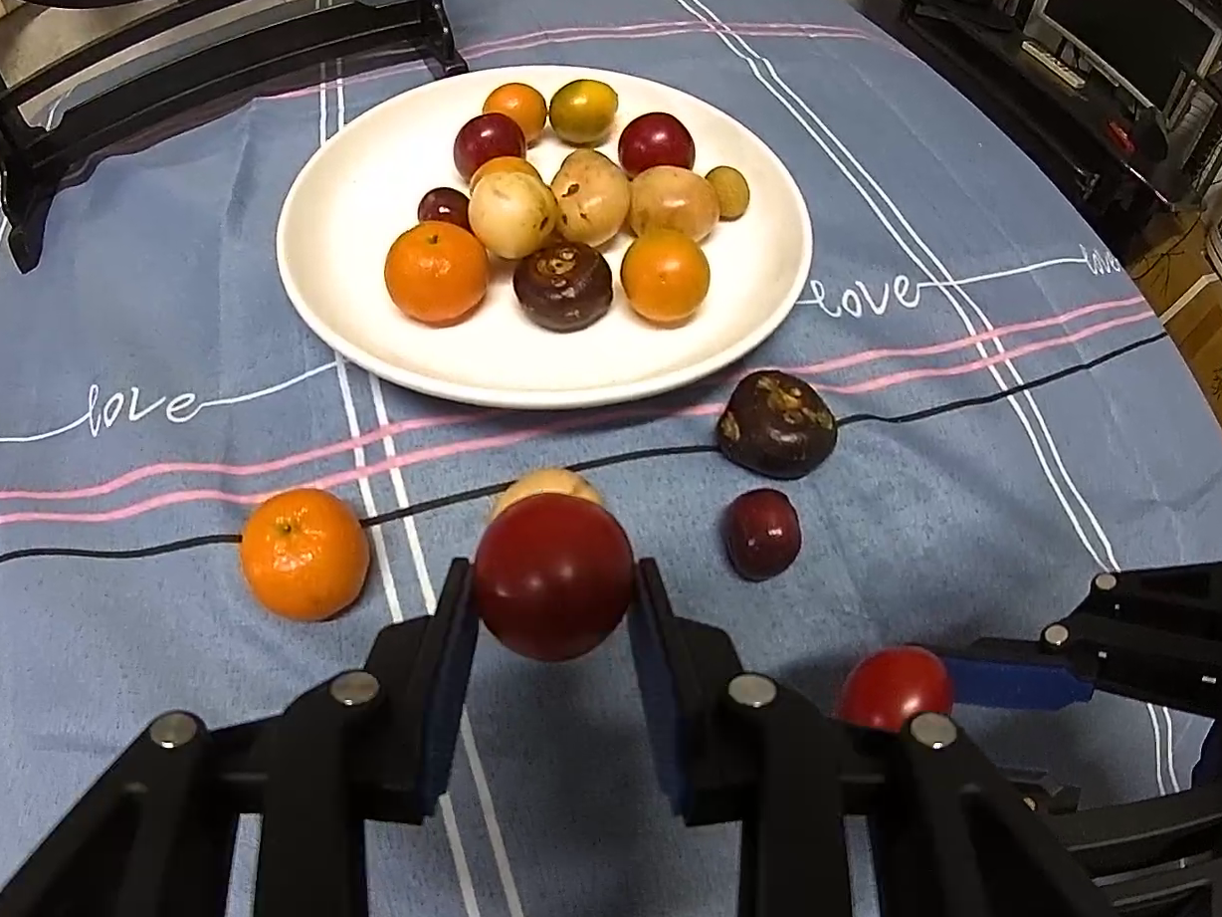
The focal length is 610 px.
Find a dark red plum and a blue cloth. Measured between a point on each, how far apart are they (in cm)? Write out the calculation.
Dark red plum: at (554, 574), depth ~ 10.4 cm
Blue cloth: at (53, 632), depth ~ 18.3 cm
Difference in the image plane ~ 22.1 cm
Depth difference = 18.3 - 10.4 = 7.9 cm
Total distance = sqrt(difference in the image plane**2 + depth difference**2) = sqrt(22.1**2 + 7.9**2) = 23.5 cm
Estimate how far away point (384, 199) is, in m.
0.304
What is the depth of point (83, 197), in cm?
33.6
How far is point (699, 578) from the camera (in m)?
0.214
